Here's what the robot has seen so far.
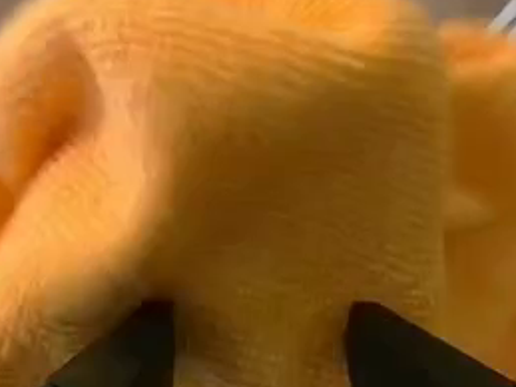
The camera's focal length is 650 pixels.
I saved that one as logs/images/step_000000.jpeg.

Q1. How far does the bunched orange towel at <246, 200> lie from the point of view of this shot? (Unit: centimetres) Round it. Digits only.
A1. 9

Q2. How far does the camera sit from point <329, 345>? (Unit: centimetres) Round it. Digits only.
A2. 10

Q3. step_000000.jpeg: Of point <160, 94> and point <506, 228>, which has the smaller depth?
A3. point <160, 94>

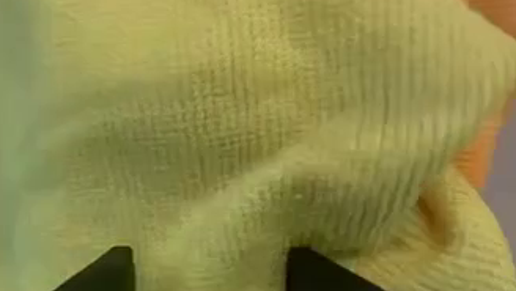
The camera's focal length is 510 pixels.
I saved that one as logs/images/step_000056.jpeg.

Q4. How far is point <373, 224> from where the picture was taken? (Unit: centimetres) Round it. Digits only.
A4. 11

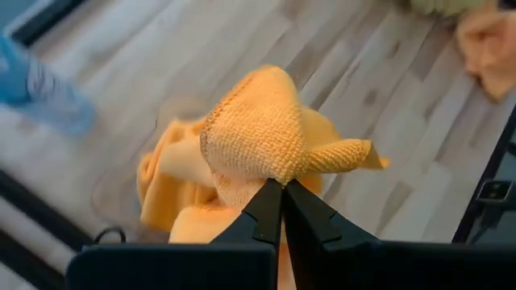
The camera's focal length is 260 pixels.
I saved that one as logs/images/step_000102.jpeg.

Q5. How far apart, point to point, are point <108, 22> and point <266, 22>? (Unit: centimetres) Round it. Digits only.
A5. 26

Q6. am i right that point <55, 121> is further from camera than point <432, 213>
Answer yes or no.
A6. No.

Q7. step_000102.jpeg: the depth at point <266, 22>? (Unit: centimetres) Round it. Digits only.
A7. 46

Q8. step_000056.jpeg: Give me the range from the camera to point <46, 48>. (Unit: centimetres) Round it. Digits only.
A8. 12

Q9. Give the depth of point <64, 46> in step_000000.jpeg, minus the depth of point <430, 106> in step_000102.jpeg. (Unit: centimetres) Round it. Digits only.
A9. -40

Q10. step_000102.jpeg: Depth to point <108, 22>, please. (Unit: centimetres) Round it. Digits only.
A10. 42

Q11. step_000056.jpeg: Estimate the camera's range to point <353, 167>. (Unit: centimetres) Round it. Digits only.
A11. 11

